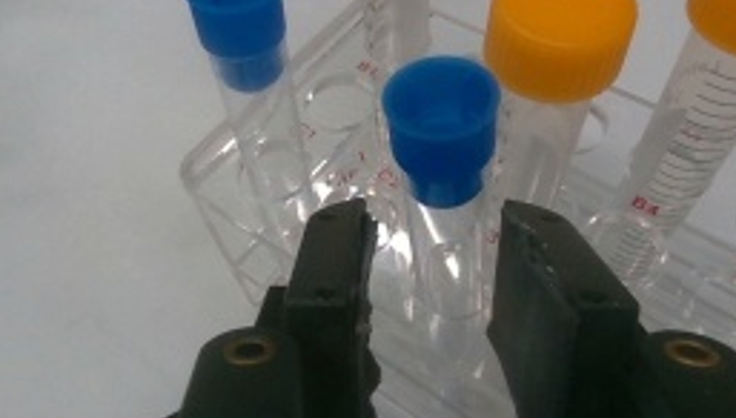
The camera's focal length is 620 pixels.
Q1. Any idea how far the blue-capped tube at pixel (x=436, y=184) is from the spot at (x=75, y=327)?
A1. 169 mm

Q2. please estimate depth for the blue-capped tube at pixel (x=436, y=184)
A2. 75 mm

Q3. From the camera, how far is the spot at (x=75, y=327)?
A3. 202 mm

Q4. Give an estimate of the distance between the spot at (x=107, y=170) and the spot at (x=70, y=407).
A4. 90 mm

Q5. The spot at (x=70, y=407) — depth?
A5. 187 mm

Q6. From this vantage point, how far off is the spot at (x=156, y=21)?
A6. 282 mm

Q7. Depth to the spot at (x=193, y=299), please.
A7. 204 mm

